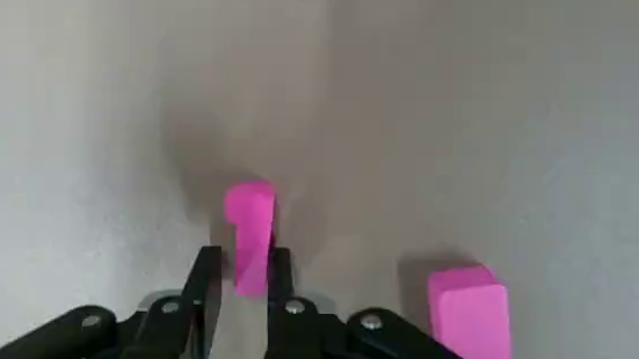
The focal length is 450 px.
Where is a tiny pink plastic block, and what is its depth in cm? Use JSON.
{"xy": [470, 310], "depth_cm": 15.1}
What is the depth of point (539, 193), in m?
0.155
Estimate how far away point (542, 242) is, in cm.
15.9
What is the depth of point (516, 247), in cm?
16.0
